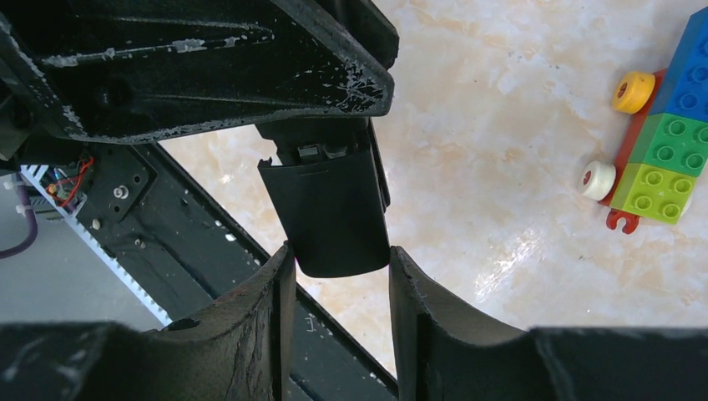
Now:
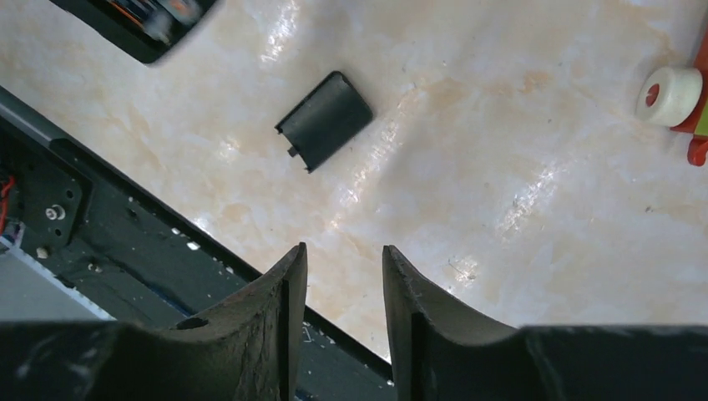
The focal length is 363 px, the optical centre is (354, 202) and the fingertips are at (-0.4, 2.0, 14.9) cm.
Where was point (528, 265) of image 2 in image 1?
[494, 288]
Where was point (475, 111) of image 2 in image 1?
[469, 169]
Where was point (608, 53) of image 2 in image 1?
[562, 145]
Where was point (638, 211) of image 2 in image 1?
[574, 258]
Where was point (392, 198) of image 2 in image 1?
[399, 222]
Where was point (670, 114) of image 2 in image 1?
[595, 191]
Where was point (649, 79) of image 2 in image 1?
[586, 167]
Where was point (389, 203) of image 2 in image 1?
[396, 226]
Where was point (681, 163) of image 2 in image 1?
[604, 227]
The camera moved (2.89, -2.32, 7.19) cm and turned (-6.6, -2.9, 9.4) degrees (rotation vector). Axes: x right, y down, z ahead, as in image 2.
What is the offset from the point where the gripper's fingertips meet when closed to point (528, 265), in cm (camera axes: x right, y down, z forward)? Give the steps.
Same point in image 1: (494, 288)
Lens distortion: small
With the camera's turn undone = (494, 288) rotated by (6.6, 2.9, -9.4) degrees = (522, 221)
Parallax in y = 221 − 265 = -44 px
Pixels from centre = 221 − 202 = 19 px
Depth = (focal length × move down − pixels from centre × move ahead) ÷ parallax = (363 × (-2.32) − 19 × 7.19) ÷ (-44) = (-842.16 − 136.61) ÷ (-44) = -978.77 ÷ (-44) = 22.2 cm
Right of the camera ≈ 10.8 cm
Down from the camera ≈ 3.8 cm
From the fingertips = (right, down, depth) − fingertips = (10.8, 3.8, 22.2) − (-0.4, 2.0, 14.9) = (11.2, 1.8, 7.3) cm
Between the fingers? no
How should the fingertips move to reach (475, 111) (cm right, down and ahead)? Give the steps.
Same point in image 1: (469, 169)
Lens distortion: small
With the camera's turn undone = (469, 169) rotated by (6.6, 2.9, -9.4) degrees = (481, 105)
Parallax in x = 481 − 475 = 6 px, too small to triangulate
Depth by eye ≈ 20.9 cm
Right of the camera = (x − centre x) × depth ÷ focal length = (475 − 354) × 20.9 ÷ 363 = 7.0 cm
Down from the camera = (y − centre y) × depth ÷ focal length = (111 − 202) × 20.9 ÷ 363 = -5.2 cm
From the fingertips = (right, down, depth) − fingertips = (7.0, -5.2, 20.9) − (-0.4, 2.0, 14.9) = (7.4, -7.2, 6.0) cm
Between the fingers? no
